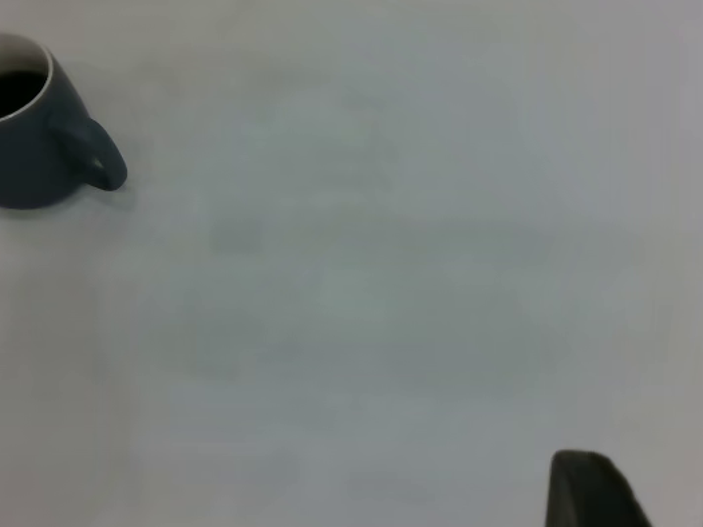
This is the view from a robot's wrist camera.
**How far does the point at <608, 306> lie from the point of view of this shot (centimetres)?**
Estimated at 53.9 centimetres.

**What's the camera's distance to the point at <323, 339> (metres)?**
That's 0.517 metres.

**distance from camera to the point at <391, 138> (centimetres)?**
The camera is 60.3 centimetres from the point at <391, 138>.

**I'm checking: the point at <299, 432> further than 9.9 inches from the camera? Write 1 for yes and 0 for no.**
1

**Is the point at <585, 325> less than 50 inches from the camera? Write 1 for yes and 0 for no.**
1

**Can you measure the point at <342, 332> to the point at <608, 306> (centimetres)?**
Roughly 17.6 centimetres in a straight line.

